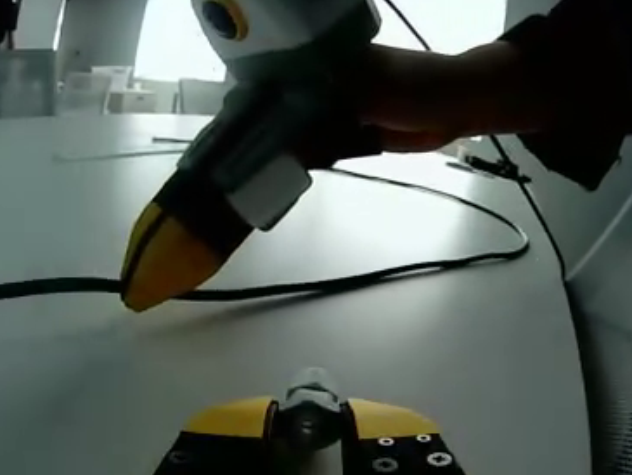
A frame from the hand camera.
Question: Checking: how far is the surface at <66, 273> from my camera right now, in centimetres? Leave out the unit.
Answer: 18.0

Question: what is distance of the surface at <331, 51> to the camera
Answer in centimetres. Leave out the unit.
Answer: 14.1

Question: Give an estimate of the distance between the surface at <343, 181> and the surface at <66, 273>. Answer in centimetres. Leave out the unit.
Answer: 46.4

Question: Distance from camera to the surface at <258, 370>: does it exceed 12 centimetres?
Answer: Yes

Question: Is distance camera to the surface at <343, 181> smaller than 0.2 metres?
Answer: No

